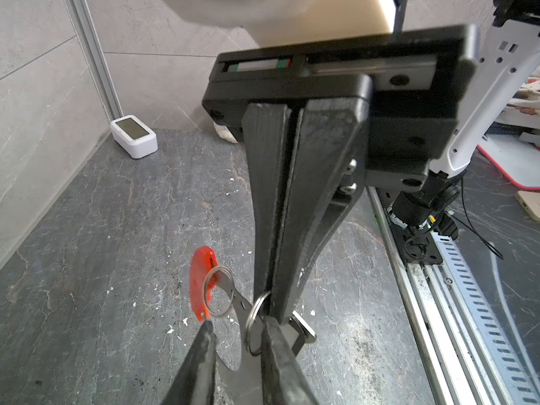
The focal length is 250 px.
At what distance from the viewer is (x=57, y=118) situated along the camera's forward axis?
0.512 m

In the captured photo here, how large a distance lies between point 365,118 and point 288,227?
0.141ft

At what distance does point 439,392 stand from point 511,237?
1.190 feet

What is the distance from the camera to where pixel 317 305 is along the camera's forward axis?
428mm

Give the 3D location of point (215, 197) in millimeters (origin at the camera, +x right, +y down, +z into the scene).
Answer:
(-126, -12, 557)

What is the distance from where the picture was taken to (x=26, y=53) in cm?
42.6

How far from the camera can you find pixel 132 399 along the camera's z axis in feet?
1.036

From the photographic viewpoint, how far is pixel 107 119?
2.272 feet

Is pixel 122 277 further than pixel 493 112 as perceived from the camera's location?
Yes

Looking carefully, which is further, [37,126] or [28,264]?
[37,126]

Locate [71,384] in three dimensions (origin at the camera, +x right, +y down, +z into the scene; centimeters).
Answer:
(-26.9, 22.9, 31.4)

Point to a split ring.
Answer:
(252, 326)

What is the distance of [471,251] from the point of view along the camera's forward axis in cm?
53.7

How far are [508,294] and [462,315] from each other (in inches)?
4.02

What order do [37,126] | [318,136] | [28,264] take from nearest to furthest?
[318,136], [28,264], [37,126]

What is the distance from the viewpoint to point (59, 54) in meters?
0.502

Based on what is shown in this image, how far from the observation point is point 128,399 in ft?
1.033

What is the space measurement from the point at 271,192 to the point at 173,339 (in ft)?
1.193
